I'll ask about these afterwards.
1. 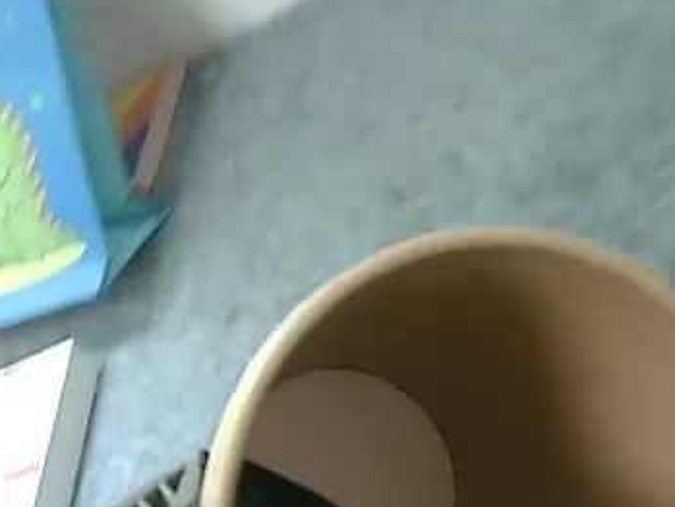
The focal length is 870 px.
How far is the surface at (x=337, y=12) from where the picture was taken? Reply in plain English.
The depth is 51.2 cm.
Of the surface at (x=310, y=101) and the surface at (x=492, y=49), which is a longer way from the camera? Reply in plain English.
The farther one is the surface at (x=310, y=101).
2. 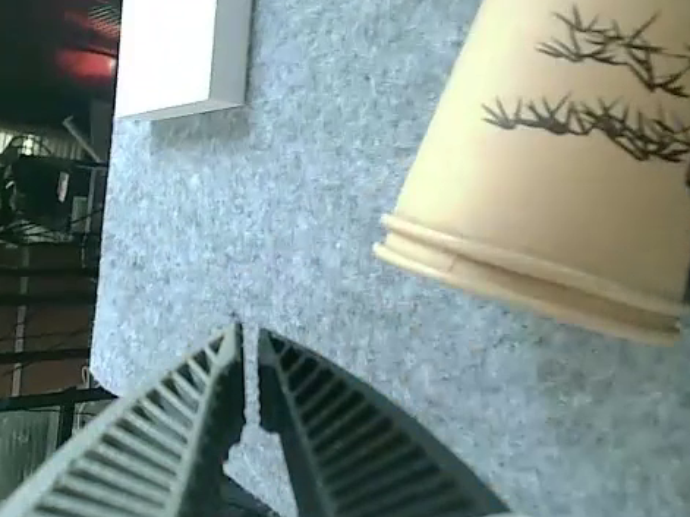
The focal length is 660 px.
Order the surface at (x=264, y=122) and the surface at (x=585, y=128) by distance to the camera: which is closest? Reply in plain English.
Looks like the surface at (x=585, y=128).
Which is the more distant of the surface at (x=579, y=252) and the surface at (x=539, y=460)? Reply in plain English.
The surface at (x=539, y=460) lies farther out.
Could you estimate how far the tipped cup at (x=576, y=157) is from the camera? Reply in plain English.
About 12.8 cm from the camera.
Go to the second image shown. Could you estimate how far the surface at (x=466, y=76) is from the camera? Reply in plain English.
I'd estimate 14.2 cm.
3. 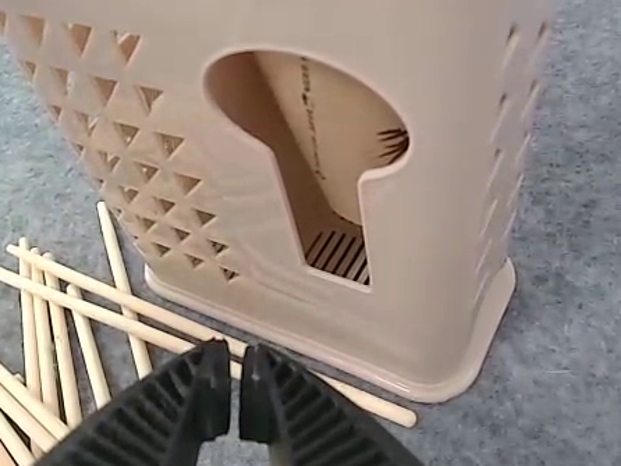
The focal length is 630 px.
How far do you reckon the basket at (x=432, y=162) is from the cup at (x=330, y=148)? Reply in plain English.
2.8 cm
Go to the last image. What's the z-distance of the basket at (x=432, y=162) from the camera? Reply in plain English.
I'd say 13.1 cm.
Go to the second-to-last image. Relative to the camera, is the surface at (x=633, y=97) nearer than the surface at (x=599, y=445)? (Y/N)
Y
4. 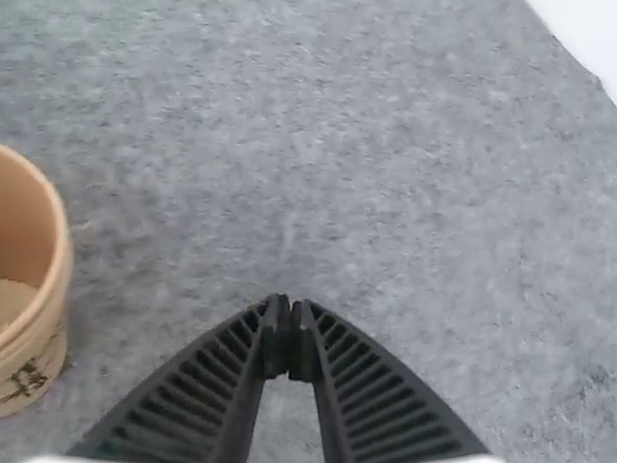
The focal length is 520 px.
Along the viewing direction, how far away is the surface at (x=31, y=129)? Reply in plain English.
Approximately 27.7 cm.
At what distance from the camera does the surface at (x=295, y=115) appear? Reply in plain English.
Around 33.2 cm.
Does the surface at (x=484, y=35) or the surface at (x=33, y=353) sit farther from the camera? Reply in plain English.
The farther one is the surface at (x=484, y=35).
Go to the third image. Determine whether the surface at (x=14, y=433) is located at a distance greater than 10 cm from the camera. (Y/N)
Y
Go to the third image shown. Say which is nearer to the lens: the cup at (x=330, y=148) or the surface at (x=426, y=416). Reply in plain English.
The cup at (x=330, y=148), it seems.
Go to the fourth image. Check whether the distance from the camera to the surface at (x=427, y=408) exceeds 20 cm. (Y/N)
N
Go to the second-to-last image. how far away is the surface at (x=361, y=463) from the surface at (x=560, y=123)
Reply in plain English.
About 23.6 cm.
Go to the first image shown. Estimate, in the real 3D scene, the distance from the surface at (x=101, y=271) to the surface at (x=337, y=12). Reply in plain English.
I get 20.1 cm.
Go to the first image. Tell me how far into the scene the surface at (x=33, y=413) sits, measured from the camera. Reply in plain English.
Estimated at 43.1 cm.
